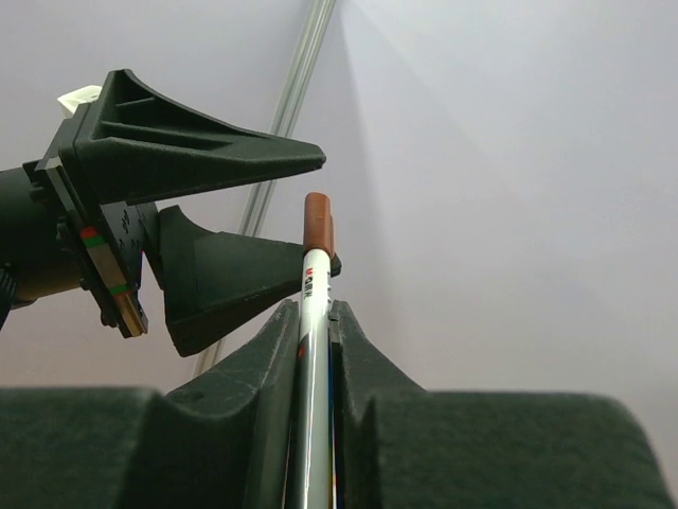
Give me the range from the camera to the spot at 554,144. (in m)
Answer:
It's 0.659 m away.
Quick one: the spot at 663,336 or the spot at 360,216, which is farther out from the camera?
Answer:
The spot at 360,216.
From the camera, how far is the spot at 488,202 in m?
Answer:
Somewhere near 0.701 m.
